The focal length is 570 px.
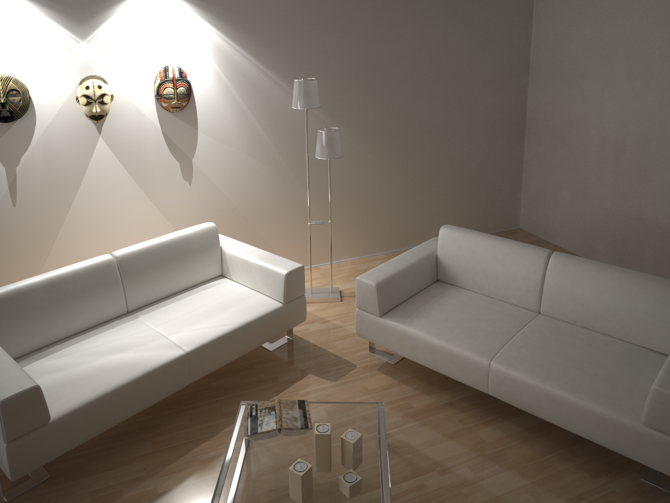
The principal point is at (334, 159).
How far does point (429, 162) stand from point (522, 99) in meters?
1.14

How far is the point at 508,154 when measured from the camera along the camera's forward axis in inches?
218

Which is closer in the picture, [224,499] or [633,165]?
[224,499]

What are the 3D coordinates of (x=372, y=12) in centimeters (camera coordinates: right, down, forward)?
(31, -120, 466)

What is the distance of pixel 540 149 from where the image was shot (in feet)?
17.7

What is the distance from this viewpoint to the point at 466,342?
3034mm

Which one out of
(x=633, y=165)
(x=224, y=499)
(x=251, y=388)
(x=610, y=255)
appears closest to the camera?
(x=224, y=499)

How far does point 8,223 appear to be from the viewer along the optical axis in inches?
155

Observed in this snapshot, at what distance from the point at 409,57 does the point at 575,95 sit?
1.47m

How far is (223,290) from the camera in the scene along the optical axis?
12.0ft

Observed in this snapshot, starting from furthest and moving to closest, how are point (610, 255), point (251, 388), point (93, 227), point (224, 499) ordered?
point (610, 255), point (93, 227), point (251, 388), point (224, 499)

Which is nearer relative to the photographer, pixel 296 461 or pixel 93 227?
pixel 296 461

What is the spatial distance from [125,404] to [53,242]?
1.75m

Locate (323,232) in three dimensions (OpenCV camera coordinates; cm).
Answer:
(-10, 63, 491)

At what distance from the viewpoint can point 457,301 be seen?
345 cm

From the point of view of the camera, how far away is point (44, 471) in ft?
8.89

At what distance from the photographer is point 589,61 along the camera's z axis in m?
4.76

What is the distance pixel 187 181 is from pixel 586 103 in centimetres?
334

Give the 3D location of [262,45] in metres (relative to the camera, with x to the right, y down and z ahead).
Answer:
(-0.55, -0.87, 4.36)

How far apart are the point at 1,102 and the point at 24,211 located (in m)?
0.77

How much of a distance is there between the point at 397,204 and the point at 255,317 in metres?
2.14

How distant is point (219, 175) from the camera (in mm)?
4444

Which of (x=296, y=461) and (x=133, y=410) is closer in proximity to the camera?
(x=296, y=461)
